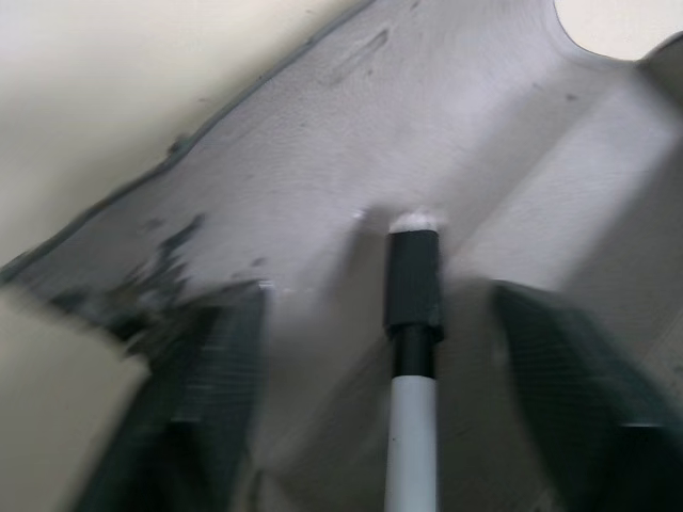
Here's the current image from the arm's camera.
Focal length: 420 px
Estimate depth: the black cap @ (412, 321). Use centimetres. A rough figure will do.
9 cm
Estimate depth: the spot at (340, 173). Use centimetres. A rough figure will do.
12 cm
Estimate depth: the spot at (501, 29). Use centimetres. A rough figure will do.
13 cm
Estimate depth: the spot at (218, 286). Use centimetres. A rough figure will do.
10 cm
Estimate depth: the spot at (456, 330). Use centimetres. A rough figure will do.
11 cm
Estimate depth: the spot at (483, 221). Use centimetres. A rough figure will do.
12 cm
